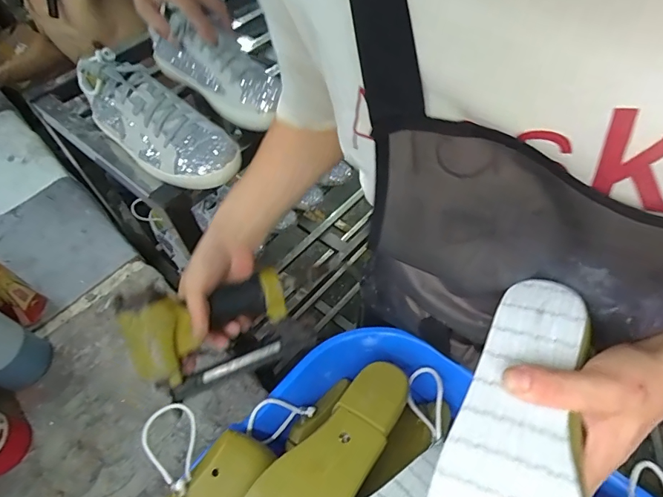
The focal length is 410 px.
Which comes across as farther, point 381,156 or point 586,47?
point 381,156

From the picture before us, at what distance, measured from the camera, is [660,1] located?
0.493ft

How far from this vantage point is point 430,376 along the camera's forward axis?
499mm

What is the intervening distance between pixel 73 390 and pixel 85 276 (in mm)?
224

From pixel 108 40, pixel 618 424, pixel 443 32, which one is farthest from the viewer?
pixel 108 40

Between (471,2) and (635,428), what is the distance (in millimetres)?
258

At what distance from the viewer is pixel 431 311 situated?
0.386 metres

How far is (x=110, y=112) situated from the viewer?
49.7cm

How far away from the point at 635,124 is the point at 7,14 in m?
2.170

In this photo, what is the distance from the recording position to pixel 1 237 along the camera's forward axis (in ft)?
2.763

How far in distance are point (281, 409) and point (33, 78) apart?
1093mm

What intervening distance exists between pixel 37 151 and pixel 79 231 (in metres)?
0.295

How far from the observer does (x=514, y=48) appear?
180 mm

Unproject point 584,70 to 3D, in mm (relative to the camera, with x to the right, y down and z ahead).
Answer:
(106, -74, 173)

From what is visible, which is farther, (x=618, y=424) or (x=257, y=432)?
(x=257, y=432)

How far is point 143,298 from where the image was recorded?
0.414 metres

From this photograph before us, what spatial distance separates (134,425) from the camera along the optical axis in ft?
2.050

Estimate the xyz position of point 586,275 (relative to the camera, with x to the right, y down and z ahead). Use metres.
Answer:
(0.162, 0.017, 0.263)

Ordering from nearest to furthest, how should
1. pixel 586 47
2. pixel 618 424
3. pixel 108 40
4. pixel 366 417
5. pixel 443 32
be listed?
pixel 586 47
pixel 443 32
pixel 618 424
pixel 366 417
pixel 108 40

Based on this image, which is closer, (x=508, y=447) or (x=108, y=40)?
(x=508, y=447)

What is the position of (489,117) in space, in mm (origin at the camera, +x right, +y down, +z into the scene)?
(78, -65, 205)

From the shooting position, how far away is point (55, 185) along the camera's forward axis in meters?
0.921

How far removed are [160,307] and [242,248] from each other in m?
0.102
